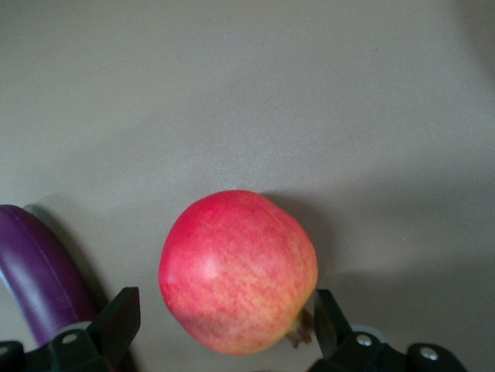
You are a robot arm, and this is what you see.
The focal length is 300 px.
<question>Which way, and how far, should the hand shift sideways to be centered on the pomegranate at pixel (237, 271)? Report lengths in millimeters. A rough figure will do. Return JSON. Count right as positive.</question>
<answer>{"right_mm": 5}</answer>
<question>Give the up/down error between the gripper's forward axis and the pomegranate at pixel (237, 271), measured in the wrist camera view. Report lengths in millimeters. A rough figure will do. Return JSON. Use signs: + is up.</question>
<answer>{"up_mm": 26}</answer>
